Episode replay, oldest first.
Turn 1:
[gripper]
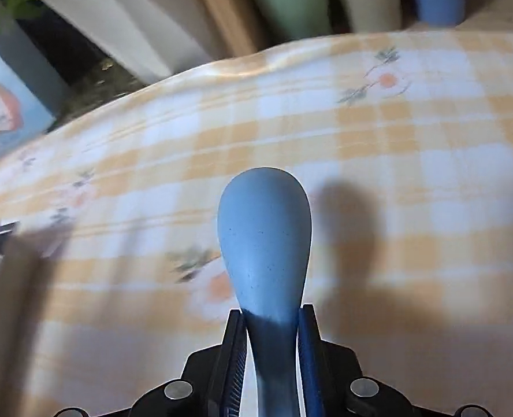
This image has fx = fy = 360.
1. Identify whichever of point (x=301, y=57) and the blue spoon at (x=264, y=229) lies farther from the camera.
Point (x=301, y=57).
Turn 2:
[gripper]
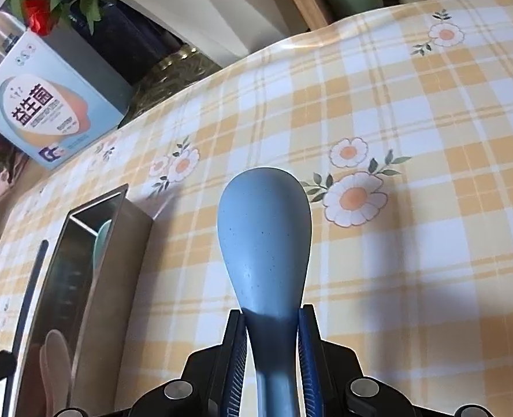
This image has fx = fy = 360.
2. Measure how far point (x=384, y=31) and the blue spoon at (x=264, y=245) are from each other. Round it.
26cm.
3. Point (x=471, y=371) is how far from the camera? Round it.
12cm.
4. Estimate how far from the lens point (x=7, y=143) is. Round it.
85cm.
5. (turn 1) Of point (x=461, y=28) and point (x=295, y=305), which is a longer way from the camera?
Point (x=461, y=28).
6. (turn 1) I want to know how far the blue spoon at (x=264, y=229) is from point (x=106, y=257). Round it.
15cm.
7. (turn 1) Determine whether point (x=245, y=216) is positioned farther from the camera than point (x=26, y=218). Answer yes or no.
No.
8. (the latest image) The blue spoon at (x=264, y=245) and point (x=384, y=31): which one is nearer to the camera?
The blue spoon at (x=264, y=245).
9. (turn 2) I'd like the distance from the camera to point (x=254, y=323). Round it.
12cm.
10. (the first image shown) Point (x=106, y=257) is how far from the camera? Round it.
23cm.
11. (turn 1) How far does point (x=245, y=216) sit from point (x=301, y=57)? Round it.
19cm.
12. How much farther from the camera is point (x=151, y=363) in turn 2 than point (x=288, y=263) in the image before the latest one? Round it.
9cm.
